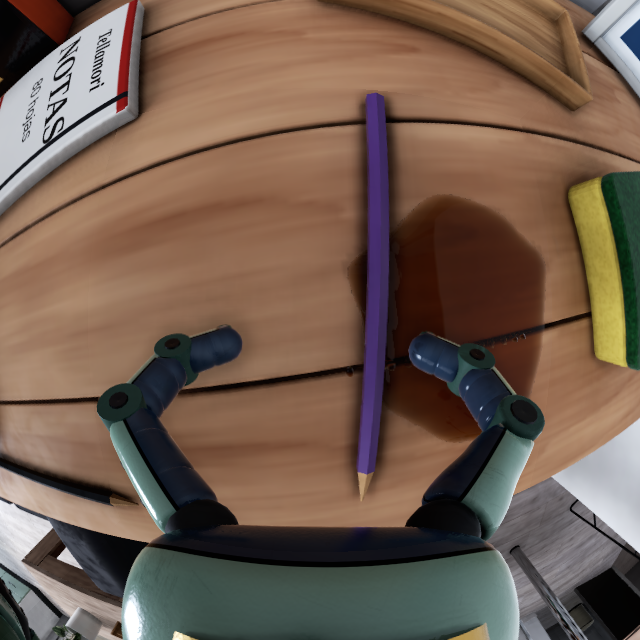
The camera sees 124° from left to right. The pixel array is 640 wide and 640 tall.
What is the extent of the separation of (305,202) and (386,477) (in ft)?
0.388

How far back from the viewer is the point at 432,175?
102 millimetres

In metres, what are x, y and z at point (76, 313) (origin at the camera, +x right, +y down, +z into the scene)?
(-0.113, -0.003, 0.105)

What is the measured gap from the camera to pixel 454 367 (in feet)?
0.240

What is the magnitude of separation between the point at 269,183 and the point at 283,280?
0.037 m

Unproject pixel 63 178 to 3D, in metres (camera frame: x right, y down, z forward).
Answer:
(-0.130, -0.072, 0.097)

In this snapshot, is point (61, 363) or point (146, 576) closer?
point (146, 576)

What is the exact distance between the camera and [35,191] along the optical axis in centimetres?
9.7

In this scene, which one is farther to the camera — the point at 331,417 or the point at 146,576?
the point at 331,417

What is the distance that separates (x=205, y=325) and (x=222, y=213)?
0.043 metres

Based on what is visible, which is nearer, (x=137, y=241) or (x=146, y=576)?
(x=146, y=576)

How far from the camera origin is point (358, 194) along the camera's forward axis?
0.102m

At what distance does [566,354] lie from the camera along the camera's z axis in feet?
0.366

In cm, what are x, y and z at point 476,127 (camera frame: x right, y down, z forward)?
(7.0, -8.6, 9.9)

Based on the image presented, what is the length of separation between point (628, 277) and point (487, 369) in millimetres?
99

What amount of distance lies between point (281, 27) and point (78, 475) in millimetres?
263

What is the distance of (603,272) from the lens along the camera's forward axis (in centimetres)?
9.3

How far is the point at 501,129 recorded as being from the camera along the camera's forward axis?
3.92 inches

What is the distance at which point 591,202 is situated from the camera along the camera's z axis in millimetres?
87

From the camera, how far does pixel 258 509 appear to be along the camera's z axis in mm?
116

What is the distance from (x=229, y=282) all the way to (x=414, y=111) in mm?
104
